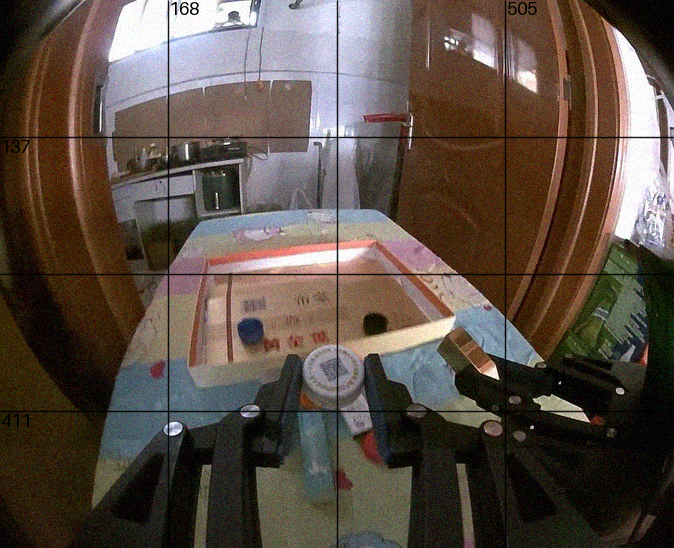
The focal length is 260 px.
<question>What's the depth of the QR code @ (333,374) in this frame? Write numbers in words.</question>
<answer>Eleven centimetres</answer>
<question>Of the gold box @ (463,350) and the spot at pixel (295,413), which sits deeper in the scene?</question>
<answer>The gold box @ (463,350)</answer>
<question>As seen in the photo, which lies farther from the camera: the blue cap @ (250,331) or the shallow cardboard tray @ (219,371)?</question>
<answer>The blue cap</answer>
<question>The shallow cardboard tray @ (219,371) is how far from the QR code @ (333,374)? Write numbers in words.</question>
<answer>Fifteen centimetres</answer>
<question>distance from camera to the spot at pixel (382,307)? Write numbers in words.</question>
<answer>Thirty-four centimetres</answer>
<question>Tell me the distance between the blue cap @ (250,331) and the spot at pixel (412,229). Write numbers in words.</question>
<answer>One hundred four centimetres</answer>
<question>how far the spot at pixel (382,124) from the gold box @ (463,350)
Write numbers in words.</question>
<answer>One hundred ninety-two centimetres</answer>
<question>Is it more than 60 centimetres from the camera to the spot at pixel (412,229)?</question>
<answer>Yes</answer>
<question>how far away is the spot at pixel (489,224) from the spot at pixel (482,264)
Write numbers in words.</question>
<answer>Thirteen centimetres</answer>
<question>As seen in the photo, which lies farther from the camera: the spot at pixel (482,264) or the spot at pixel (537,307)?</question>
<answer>The spot at pixel (482,264)</answer>
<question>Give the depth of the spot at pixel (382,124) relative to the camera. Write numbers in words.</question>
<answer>One hundred fifty-six centimetres</answer>
